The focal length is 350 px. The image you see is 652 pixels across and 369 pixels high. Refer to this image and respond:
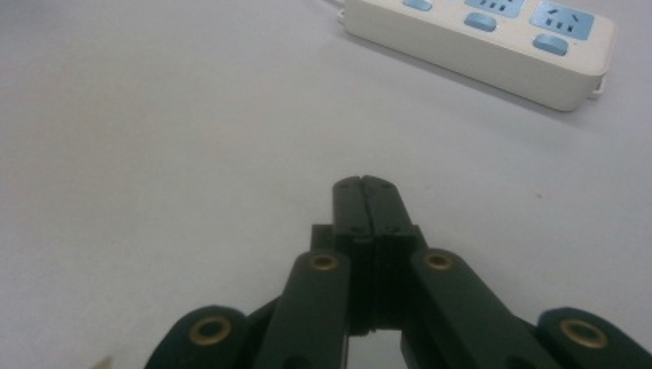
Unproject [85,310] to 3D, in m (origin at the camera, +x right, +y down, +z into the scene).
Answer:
(-0.098, 0.051, 0.142)

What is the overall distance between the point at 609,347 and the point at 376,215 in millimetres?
50

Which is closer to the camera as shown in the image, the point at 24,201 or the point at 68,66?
the point at 24,201

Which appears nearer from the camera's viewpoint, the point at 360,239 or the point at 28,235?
the point at 360,239

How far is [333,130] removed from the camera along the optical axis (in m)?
0.200

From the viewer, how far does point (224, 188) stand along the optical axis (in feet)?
0.580

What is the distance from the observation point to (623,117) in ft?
0.687

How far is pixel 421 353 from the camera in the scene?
67 mm

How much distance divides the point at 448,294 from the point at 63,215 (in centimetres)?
18.1

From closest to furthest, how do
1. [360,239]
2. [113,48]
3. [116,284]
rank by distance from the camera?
[360,239], [116,284], [113,48]

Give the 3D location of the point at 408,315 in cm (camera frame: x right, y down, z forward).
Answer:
(1.8, 2.8, 7.4)

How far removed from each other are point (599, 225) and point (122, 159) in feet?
0.802

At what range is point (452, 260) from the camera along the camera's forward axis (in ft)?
0.236

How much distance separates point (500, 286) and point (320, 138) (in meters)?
0.115

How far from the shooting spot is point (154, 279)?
0.150 metres

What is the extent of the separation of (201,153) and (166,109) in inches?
1.72

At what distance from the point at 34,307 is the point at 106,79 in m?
0.144

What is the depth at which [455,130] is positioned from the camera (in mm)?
201

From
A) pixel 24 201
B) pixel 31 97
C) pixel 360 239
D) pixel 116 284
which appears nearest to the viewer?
pixel 360 239

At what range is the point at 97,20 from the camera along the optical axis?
10.30 inches

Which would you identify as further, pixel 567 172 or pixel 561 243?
pixel 567 172

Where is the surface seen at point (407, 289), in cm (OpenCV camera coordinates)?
(1.7, 2.2, 7.4)

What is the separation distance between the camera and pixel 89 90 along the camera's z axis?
0.217 meters
